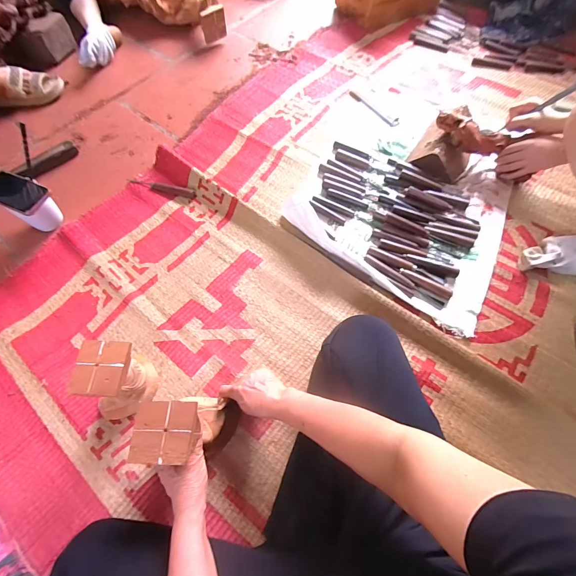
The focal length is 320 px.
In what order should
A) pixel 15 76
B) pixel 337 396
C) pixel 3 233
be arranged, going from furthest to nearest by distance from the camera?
1. pixel 15 76
2. pixel 3 233
3. pixel 337 396

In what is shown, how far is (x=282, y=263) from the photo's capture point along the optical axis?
718 mm

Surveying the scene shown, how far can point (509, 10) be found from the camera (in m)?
1.085

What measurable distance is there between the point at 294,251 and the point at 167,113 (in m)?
0.602

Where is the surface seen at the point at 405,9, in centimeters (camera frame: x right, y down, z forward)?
(39.0, -93.0, 108.6)

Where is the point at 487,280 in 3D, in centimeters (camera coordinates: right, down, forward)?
(42.0, -1.4, 67.7)

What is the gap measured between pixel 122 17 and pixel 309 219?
110.5 cm

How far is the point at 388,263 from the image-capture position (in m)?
0.698

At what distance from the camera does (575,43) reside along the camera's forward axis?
3.628 ft

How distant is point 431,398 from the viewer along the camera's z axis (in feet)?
1.899

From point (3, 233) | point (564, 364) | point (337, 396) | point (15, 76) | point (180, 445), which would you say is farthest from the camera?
point (15, 76)

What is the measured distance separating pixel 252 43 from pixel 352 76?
0.367m

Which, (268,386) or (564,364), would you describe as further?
(564,364)

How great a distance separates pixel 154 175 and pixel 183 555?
786 millimetres

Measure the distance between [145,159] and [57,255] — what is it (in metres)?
0.336

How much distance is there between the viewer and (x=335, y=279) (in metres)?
0.681

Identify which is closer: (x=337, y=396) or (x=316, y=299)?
(x=337, y=396)

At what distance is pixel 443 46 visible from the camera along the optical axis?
1033 millimetres

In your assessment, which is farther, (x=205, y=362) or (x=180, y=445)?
(x=205, y=362)

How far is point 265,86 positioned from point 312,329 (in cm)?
78.3

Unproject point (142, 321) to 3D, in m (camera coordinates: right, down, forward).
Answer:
(-0.301, 0.069, 0.649)

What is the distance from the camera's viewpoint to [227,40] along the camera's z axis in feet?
3.528

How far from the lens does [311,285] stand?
0.692 metres
